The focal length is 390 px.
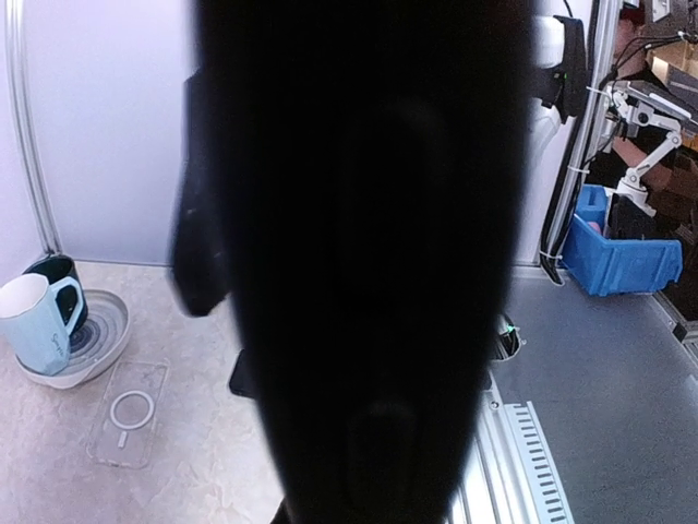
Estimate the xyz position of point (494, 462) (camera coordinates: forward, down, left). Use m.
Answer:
(0.349, 0.209, -0.152)

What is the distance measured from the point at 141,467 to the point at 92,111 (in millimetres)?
578

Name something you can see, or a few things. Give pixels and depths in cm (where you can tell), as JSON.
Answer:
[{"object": "phone", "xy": [245, 378]}, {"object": "clear case", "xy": [129, 413]}, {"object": "bowl", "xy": [93, 354], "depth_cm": 41.3}, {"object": "mug", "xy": [33, 321], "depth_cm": 31.9}]

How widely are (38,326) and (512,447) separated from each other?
0.541 metres

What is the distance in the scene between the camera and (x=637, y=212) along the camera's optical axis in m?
0.604

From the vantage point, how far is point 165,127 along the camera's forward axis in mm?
565

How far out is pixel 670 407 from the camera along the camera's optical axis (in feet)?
1.283

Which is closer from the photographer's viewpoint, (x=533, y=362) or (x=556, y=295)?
(x=533, y=362)

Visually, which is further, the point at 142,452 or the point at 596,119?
the point at 596,119

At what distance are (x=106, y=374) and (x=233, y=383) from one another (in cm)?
17.1

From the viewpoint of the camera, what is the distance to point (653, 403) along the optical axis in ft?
1.320

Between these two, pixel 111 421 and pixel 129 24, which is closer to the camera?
pixel 111 421

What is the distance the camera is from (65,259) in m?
0.443

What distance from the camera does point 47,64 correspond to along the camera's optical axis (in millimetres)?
480

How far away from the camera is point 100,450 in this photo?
0.314 metres

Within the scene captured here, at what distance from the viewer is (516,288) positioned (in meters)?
0.631

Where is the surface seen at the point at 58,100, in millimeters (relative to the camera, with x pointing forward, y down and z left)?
(520, -296, 534)

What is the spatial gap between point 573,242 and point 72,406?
32.98 inches
